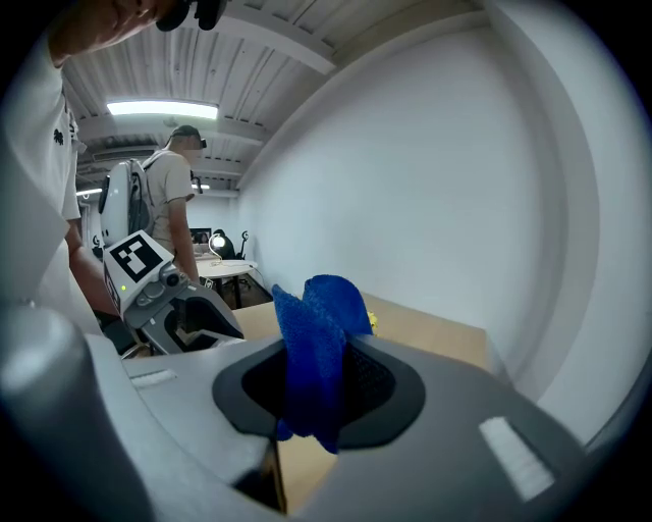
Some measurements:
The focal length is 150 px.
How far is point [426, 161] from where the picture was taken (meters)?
0.646 meters
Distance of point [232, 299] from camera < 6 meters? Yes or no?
Yes
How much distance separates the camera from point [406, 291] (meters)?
0.799 meters
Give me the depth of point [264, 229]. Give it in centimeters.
230.2 centimeters
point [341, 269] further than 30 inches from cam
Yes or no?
Yes
